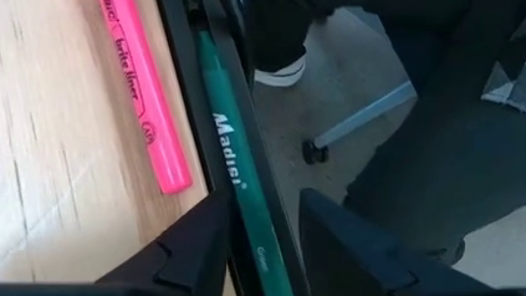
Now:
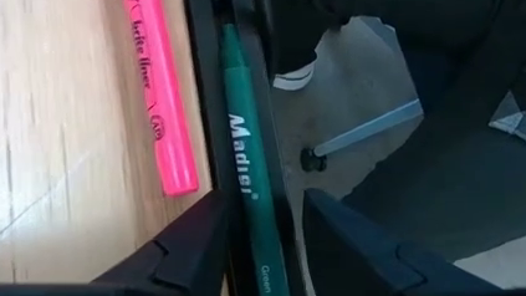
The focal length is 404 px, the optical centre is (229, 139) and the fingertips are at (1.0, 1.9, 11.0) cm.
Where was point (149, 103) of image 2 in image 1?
[139, 112]
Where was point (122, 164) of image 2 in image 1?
[121, 171]
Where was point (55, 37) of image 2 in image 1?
[46, 61]
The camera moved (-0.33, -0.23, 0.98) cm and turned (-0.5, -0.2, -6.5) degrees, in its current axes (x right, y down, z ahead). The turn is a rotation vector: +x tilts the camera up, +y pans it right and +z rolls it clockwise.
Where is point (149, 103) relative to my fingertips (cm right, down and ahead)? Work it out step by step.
Match in image 1: (139, 112)
Lens distortion: small
With the camera's turn undone = (139, 112) rotated by (0.5, 0.2, 6.5) degrees = (144, 99)
Parallax in x = 144 − 149 = -5 px, too small to triangulate
Depth by eye ≈ 9.7 cm
Right of the camera = (x − centre x) × depth / focal length = (149 − 229) × 9.7 / 404 = -1.9 cm
Down from the camera = (y − centre y) × depth / focal length = (103 − 139) × 9.7 / 404 = -0.9 cm
From the fingertips = (right, down, depth) − fingertips = (-1.9, -0.9, 9.7) − (1.0, 1.9, 11.0) = (-2.9, -2.8, -1.3) cm
Between the fingers? no
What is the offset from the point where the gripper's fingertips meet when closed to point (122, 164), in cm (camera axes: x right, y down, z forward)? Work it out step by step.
Match in image 1: (121, 171)
Lens distortion: small
With the camera's turn undone = (121, 171) rotated by (0.5, 0.2, 6.5) degrees = (120, 155)
Parallax in y = 155 − 164 = -9 px, too small to triangulate
Depth by eye ≈ 10.3 cm
Right of the camera = (x − centre x) × depth / focal length = (122 − 229) × 10.3 / 404 = -2.7 cm
Down from the camera = (y − centre y) × depth / focal length = (164 − 139) × 10.3 / 404 = 0.6 cm
From the fingertips = (right, down, depth) − fingertips = (-2.7, 0.6, 10.3) − (1.0, 1.9, 11.0) = (-3.7, -1.3, -0.7) cm
Between the fingers? maybe
